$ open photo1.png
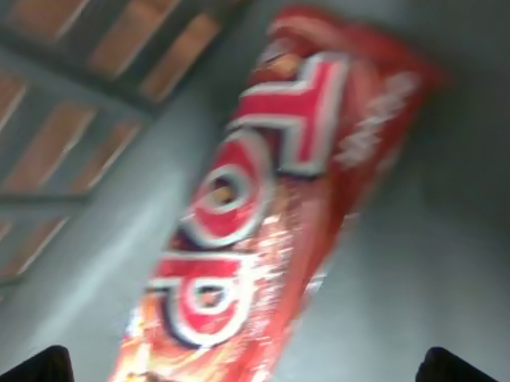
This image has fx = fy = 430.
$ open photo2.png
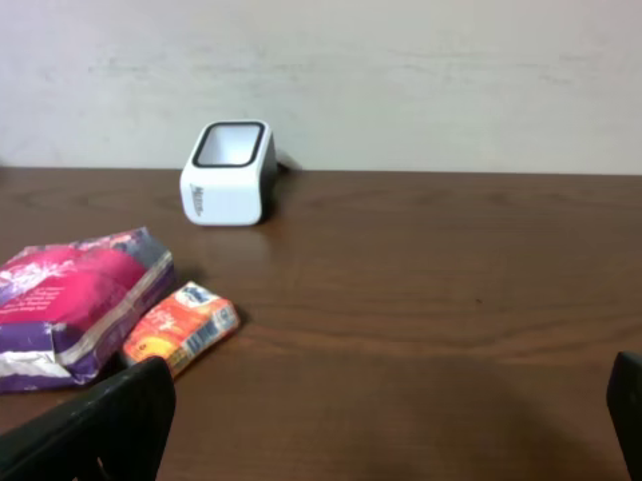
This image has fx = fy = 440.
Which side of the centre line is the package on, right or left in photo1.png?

right

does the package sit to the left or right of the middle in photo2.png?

left

